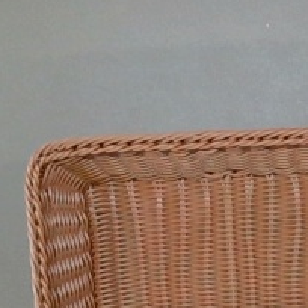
Seen from the camera, point (x=53, y=246) lies at a depth of 0.55m.
Point (x=186, y=261) lies at roughly 0.57m from the camera.
The camera sees point (x=47, y=47) at a depth of 0.60m.
The z-distance from the camera to point (x=6, y=118) is 0.61m.
The distance from the camera to point (x=168, y=139) comes out to 0.52m.
The distance from the camera to point (x=171, y=129) comes out to 0.58m.
Point (x=53, y=246) and point (x=47, y=47) are 0.19m apart.
